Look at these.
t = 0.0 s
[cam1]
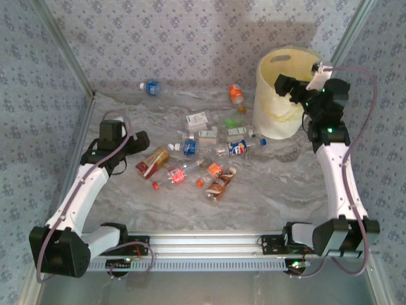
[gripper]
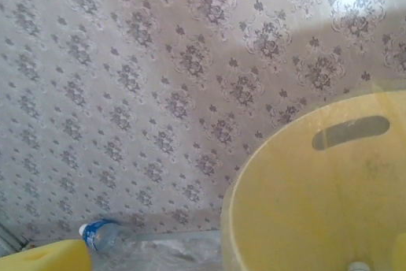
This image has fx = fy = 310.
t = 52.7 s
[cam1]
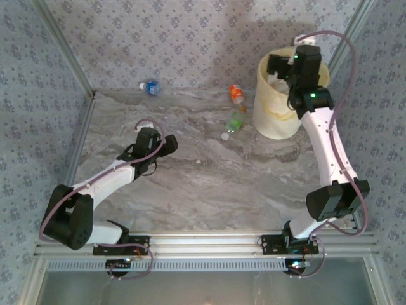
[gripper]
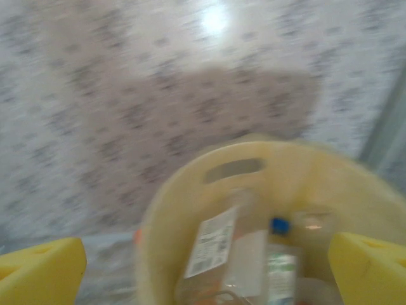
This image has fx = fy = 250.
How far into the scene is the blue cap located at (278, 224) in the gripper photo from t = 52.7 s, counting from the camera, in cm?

Roughly 38.6 centimeters from the viewpoint.

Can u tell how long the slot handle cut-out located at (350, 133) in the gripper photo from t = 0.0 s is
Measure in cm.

It's 8.7 centimeters long.

